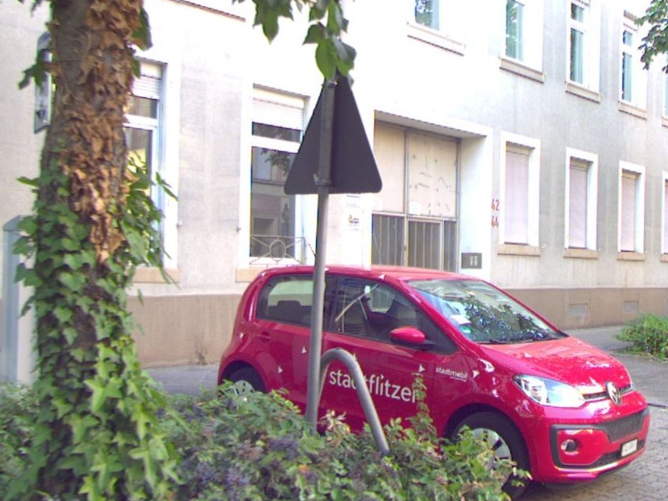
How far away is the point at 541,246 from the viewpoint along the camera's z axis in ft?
52.3

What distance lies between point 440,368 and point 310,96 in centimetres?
707

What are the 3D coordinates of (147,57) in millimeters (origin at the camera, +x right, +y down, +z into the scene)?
(-737, -737, 3191)

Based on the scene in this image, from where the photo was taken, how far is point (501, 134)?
1500cm

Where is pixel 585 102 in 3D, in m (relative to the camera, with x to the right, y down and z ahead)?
(5.54, -3.13, 17.24)

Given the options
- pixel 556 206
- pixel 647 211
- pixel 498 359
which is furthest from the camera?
pixel 647 211

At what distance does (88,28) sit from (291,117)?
8723mm

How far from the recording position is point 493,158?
14822 mm

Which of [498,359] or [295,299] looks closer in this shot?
[498,359]

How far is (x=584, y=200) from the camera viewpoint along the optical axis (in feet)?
57.5

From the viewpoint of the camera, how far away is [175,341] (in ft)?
32.7

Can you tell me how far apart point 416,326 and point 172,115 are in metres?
5.62

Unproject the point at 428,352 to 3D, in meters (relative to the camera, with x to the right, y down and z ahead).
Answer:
(0.67, 0.69, 5.46)

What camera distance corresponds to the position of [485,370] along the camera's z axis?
5.13 meters

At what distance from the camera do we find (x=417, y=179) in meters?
14.3

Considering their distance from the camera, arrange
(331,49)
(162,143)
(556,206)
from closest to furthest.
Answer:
(331,49) < (162,143) < (556,206)

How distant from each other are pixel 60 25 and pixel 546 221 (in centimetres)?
1424

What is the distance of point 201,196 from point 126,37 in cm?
735

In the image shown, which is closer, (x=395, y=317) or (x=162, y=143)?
(x=395, y=317)

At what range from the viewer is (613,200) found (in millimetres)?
18194

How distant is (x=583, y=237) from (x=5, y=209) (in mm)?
12783

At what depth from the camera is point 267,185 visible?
13.6m

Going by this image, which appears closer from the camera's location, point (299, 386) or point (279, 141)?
point (299, 386)
